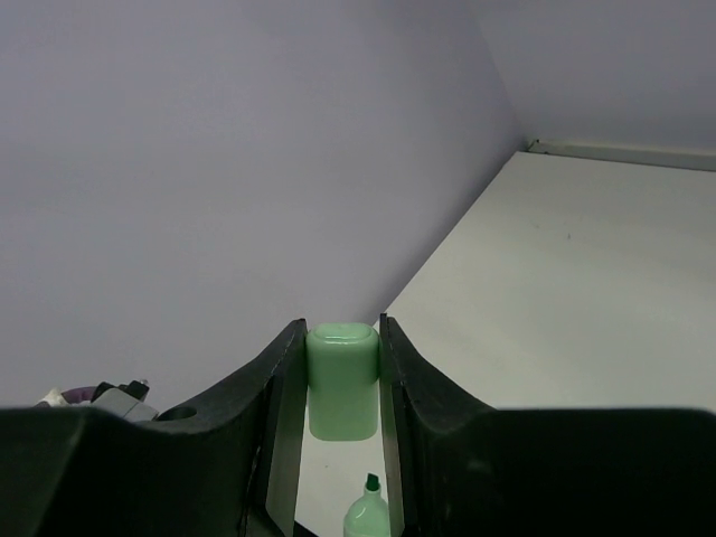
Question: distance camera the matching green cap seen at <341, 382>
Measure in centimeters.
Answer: 13.3 cm

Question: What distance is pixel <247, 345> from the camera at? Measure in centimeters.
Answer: 59.0 cm

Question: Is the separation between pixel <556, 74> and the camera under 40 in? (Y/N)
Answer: Y

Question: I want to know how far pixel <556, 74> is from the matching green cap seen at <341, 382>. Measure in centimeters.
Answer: 64.1 cm

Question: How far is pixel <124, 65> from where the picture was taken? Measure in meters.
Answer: 0.429 m

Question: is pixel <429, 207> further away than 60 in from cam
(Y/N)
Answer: N

